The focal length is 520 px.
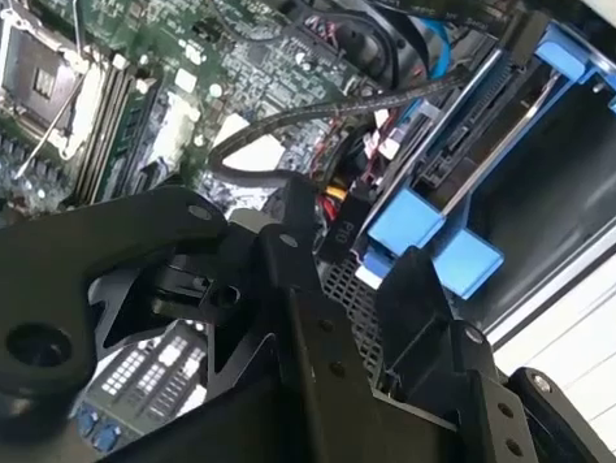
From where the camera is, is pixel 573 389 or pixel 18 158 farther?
pixel 18 158

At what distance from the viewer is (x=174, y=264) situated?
10.6cm

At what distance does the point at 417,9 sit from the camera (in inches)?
5.42

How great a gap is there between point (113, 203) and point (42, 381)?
44 millimetres

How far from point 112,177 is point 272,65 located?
5.99 inches

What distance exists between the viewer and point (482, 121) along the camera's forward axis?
18.1 centimetres

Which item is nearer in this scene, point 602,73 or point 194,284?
point 194,284

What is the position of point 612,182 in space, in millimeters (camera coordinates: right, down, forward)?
(118, -19, 192)

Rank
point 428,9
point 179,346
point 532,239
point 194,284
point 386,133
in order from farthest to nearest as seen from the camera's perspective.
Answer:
point 179,346
point 386,133
point 532,239
point 428,9
point 194,284

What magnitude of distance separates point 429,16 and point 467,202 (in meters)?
0.092

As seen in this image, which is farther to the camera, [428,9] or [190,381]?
[190,381]

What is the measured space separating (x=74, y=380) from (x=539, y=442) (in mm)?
89

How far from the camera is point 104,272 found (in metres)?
0.086

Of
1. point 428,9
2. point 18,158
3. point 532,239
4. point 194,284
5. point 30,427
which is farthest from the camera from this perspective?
point 18,158

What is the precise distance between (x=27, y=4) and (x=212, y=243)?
13.81 inches

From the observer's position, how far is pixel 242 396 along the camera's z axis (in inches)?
3.07

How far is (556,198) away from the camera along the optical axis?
0.761 feet

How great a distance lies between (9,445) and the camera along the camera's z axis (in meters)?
0.065

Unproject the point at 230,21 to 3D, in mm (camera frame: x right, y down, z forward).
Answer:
(-48, -131, 330)

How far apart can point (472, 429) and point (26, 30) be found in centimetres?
41.0

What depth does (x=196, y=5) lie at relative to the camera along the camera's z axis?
0.333 meters

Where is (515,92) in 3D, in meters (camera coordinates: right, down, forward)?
(0.071, -0.047, 0.173)

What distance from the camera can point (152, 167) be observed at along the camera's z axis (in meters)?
0.396
